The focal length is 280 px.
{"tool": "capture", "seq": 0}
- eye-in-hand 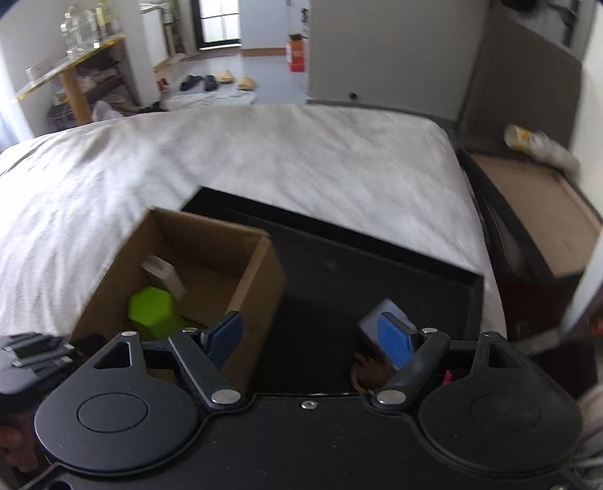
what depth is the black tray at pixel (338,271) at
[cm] about 34.3 centimeters
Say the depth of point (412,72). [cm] about 120.4 centimeters
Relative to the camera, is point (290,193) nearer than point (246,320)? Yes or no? no
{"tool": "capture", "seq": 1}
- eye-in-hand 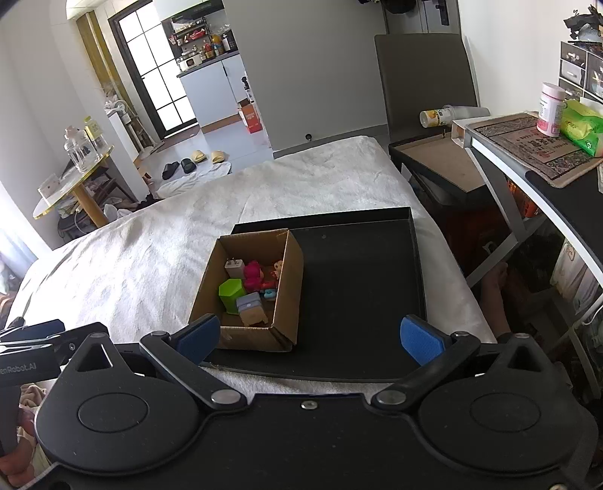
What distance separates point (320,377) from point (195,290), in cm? about 35.0 centimeters
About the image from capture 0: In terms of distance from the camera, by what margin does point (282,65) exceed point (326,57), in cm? about 78.4 centimeters
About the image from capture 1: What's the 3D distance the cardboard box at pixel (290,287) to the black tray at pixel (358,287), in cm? about 13.0 centimeters
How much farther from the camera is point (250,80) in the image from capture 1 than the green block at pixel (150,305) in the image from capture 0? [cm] 121.7 centimeters
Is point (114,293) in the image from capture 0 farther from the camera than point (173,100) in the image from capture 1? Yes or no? no
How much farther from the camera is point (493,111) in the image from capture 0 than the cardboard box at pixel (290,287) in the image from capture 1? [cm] 7.6 centimeters
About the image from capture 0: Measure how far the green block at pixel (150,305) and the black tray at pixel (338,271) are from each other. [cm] about 22.2 centimeters
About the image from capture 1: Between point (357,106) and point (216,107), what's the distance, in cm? about 172.7 centimeters
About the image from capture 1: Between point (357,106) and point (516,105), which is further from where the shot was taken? point (357,106)
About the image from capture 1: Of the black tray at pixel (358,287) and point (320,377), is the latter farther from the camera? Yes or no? no
